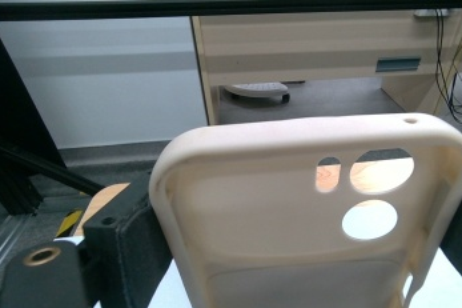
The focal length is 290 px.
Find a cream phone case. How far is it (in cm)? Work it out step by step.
Pixel: (278, 225)
Edges: (158, 216), (453, 216)
Apparent size = 453 - 158 = 295 px
True size ≈ 8.1 cm
Distance = focal length × true size / apparent size = 290 × 8.1 / 295 = 8.0 cm
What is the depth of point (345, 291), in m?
0.102
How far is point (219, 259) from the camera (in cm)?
8.7
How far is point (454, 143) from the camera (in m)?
0.068
